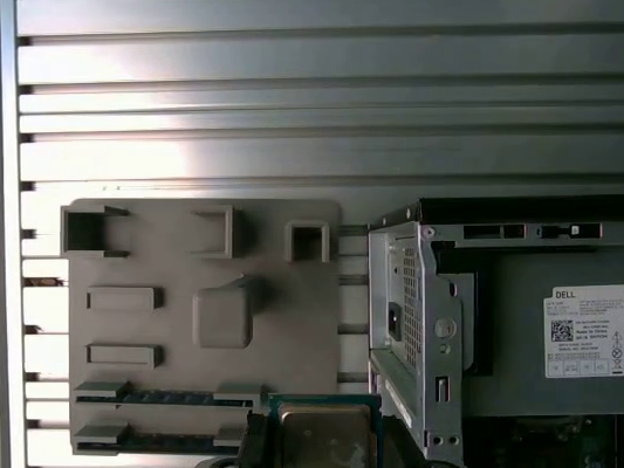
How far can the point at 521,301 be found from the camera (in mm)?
216

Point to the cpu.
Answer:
(324, 449)

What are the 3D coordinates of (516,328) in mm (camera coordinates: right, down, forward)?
(95, 44, 216)

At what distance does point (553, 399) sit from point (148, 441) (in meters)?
0.295

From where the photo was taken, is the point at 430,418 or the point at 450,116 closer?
the point at 430,418

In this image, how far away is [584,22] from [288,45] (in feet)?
0.776

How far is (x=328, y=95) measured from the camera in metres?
0.379

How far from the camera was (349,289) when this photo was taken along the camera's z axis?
375mm

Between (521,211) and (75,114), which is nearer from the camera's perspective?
(521,211)

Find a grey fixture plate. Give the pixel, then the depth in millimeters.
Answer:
(199, 319), 228 millimeters

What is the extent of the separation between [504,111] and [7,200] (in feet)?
1.354

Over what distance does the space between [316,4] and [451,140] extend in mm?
155

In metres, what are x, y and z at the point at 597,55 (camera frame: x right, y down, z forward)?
(0.227, -0.142, 0.381)

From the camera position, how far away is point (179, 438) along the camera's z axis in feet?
1.184

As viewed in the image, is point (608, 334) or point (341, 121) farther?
point (341, 121)

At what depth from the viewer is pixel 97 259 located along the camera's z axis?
0.366m

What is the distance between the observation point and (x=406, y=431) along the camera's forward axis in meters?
0.142

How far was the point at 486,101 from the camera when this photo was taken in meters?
0.380

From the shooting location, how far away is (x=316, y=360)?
368 mm
